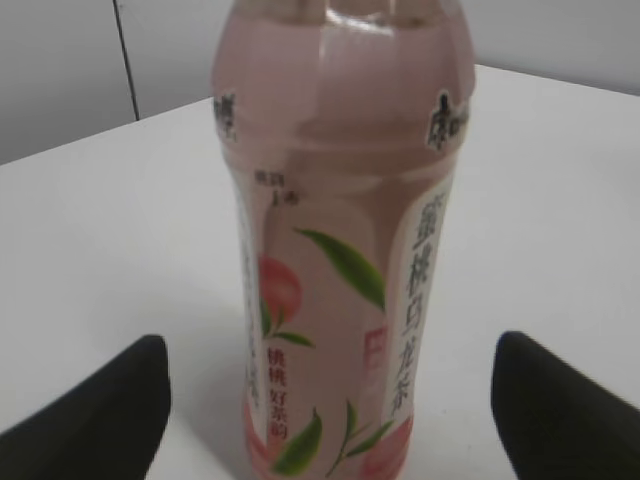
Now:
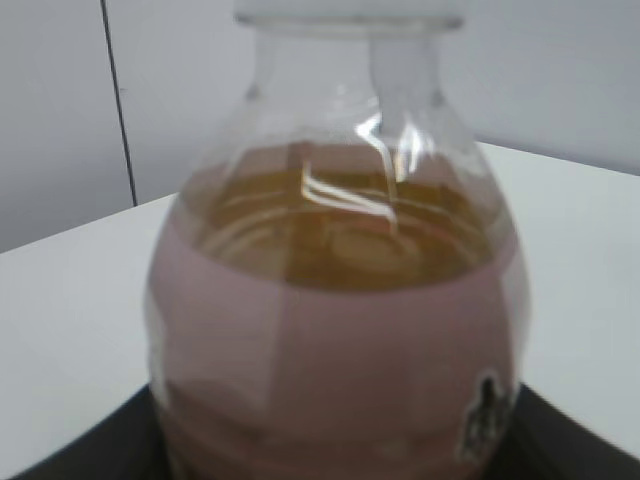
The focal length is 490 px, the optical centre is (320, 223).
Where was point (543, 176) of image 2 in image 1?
[524, 88]
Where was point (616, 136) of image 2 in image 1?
[595, 49]
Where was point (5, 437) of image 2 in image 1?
[55, 291]
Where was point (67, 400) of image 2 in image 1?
[104, 265]
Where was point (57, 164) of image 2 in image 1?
[62, 78]
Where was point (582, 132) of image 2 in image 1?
[563, 46]
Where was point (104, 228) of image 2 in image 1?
[113, 137]
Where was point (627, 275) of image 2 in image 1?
[591, 167]
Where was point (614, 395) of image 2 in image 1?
[567, 254]
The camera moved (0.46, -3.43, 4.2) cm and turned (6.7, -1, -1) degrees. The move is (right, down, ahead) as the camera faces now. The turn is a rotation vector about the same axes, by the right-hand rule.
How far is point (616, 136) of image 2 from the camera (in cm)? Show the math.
Same point in image 1: (595, 49)
Lens distortion: small
Corrected for the turn = (595, 49) rotated by (-6.7, 1, 1) degrees = (599, 115)
Disparity in y = 115 - 136 = -21 px
Pixels from centre = 115 - 223 = -108 px
Depth = (focal length * move down - pixels from centre * move ahead) / disparity = (490 * (-3.43) - (-108) * 4.2) / (-21) = (-1680.7 - (-453.6)) / (-21) = -1227.1 / (-21) = 58.4 cm
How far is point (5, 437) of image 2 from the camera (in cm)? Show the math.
Same point in image 1: (55, 291)
Lens distortion: small
Corrected for the turn = (55, 291) rotated by (-6.7, 1, 1) degrees = (58, 345)
Disparity in y = 345 - 437 = -92 px
Pixels from centre = 345 - 223 = 122 px
Depth = (focal length * move down - pixels from centre * move ahead) / disparity = (490 * (-3.43) - 122 * 4.2) / (-92) = (-1680.7 - 512.4) / (-92) = -2193.1 / (-92) = 23.8 cm
